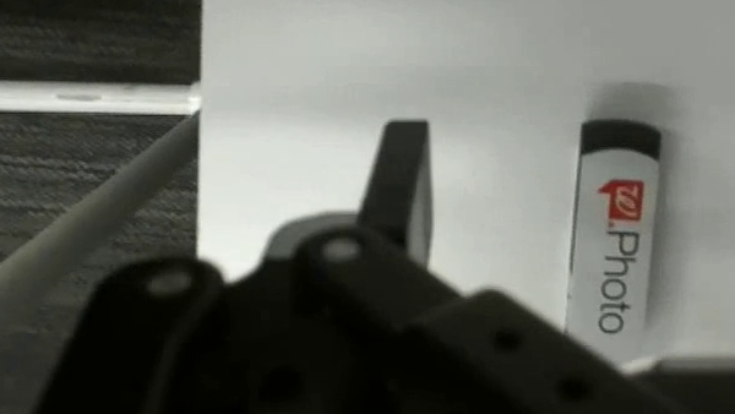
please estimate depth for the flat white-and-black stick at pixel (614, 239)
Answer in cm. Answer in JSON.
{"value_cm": 20.4}
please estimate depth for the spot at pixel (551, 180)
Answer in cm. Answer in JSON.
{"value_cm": 20.9}
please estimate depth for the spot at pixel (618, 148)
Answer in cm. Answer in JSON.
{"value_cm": 19.9}
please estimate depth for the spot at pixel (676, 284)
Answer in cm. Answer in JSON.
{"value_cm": 21.2}
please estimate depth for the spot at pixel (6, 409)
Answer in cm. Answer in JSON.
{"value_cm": 145.7}
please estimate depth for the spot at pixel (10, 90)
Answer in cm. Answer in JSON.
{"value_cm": 124.3}
